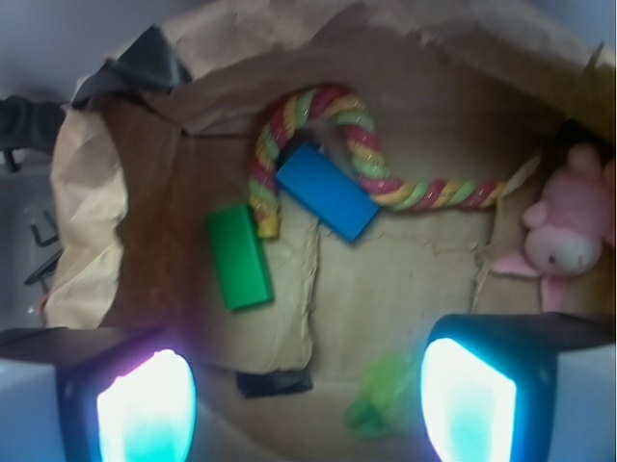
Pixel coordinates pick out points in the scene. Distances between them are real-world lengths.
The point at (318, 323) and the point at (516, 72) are 17.2 centimeters apart.
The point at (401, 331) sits 20.1 centimeters from the camera.
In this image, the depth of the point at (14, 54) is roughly 19.0 centimeters.
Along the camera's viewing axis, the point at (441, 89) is 18.1 centimeters out.
